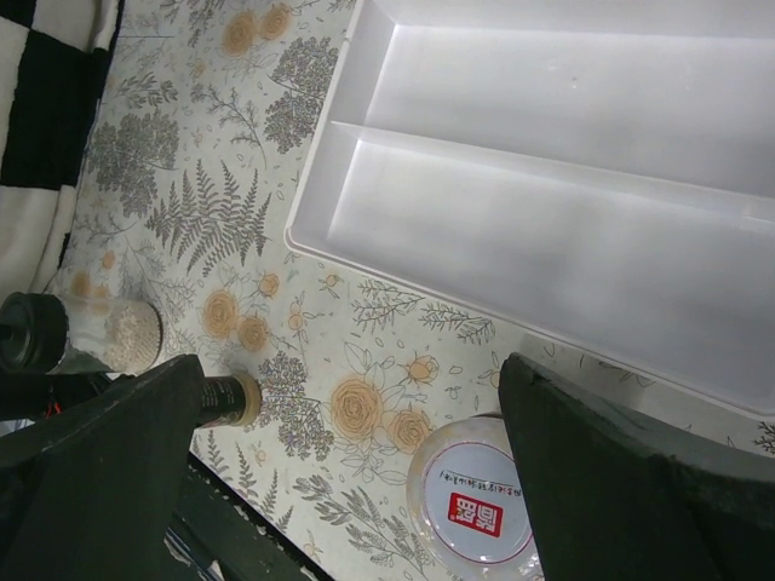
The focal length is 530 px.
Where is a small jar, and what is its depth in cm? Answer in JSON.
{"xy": [45, 327], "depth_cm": 38.2}
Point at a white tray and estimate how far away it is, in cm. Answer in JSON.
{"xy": [583, 168], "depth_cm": 26.3}
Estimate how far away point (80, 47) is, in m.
0.54
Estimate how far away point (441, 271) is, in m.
0.32
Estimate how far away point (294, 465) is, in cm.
36.6
